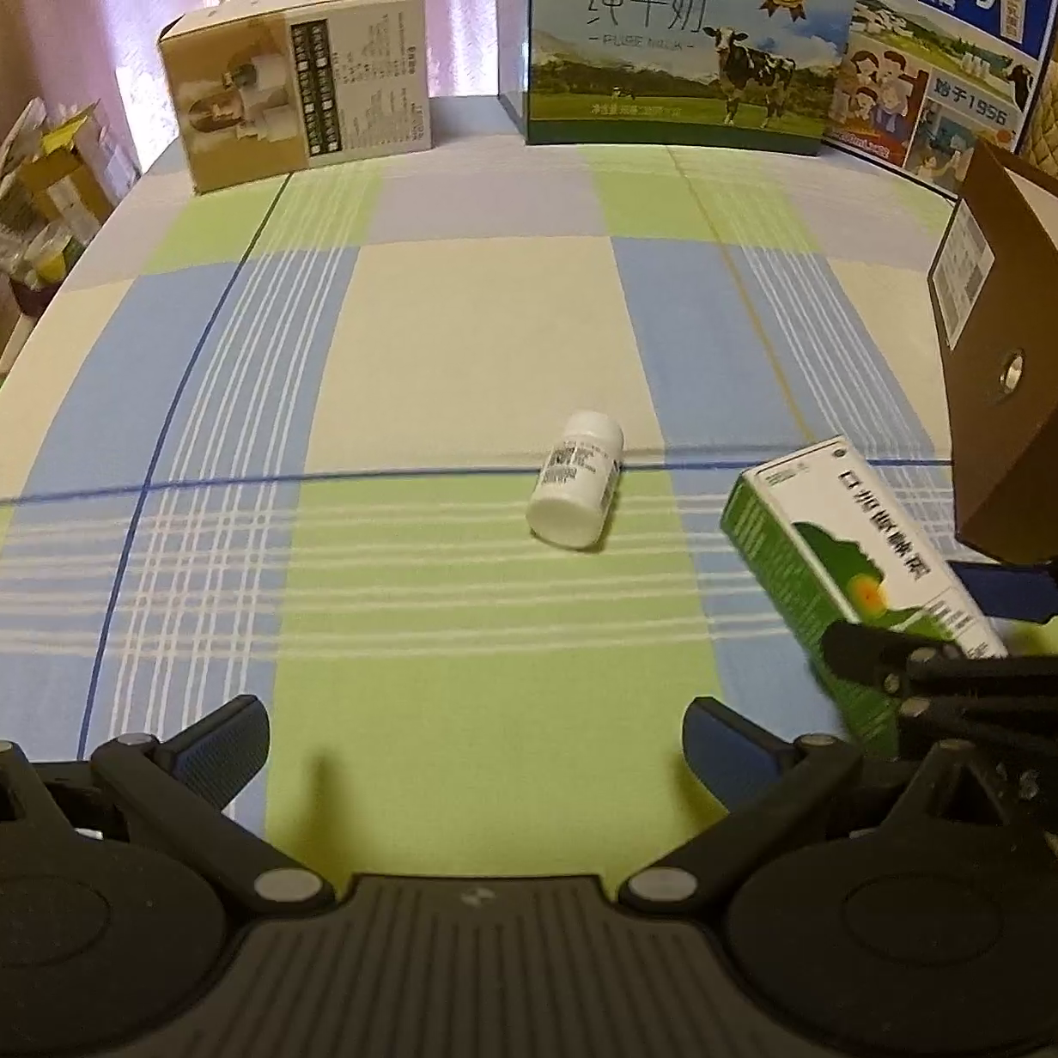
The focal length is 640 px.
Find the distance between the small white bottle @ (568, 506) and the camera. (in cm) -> The small white bottle @ (568, 506) sits about 21.2 centimetres away.
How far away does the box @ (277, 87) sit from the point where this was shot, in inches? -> Maybe 13.4 inches.
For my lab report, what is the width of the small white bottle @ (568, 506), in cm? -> roughly 2.6 centimetres
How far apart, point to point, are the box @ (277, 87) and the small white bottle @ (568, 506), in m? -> Somewhere around 0.368 metres.
